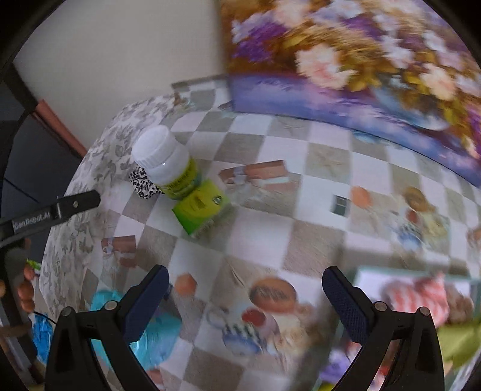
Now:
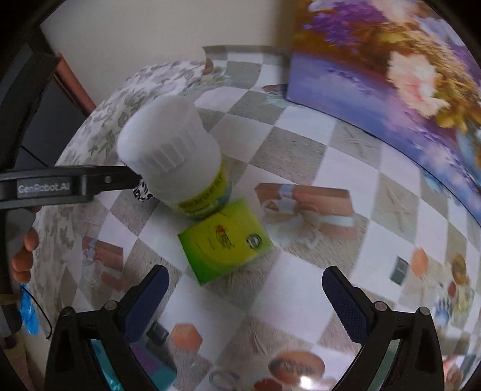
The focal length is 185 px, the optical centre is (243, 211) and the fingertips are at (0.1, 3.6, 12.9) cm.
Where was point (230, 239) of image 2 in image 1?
[203, 202]
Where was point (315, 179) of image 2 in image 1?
[258, 158]
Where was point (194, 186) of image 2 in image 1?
[175, 172]
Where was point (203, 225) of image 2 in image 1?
[187, 199]
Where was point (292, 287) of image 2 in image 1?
[252, 229]
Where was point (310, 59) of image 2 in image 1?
[243, 78]
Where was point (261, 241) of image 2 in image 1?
[222, 199]
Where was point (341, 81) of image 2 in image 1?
[267, 87]
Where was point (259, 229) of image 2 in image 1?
[221, 193]
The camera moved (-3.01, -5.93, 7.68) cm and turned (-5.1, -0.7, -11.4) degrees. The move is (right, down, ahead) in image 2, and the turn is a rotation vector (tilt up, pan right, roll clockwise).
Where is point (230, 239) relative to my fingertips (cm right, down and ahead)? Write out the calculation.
In image 1: (203, 202)
Lens distortion: small
Corrected for the turn = (203, 202) rotated by (5.1, 0.7, 11.4) degrees = (209, 178)
Parallax in y = 178 - 239 = -61 px
Pixels from centre = 178 - 211 = -33 px
Depth = (focal length · move down - pixels from centre · move ahead) / parallax = (185 · (-5.93) - (-33) · 7.68) / (-61) = (-1097.05 - (-253.44)) / (-61) = -843.61 / (-61) = 13.8 cm
Right of the camera = (x - centre x) · depth / focal length = (230 - 243) · 13.8 / 185 = -1.0 cm
Down from the camera = (y - centre y) · depth / focal length = (239 - 211) · 13.8 / 185 = 2.1 cm
Offset = (right, down, depth) - fingertips = (-1.0, 2.1, 13.8) - (0.1, 3.6, 12.9) = (-1.1, -1.5, 0.9) cm
Is that point where the fingertips would close? maybe
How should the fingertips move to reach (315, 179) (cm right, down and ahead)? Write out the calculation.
In image 1: (258, 158)
Lens distortion: too large to triangulate
Depth by eye ≈ 16.8 cm
Right of the camera ≈ 7.0 cm
Down from the camera ≈ -3.2 cm
Offset = (right, down, depth) - fingertips = (7.0, -3.2, 16.8) - (0.1, 3.6, 12.9) = (6.9, -6.8, 3.9) cm
Is that point where the fingertips would close? no
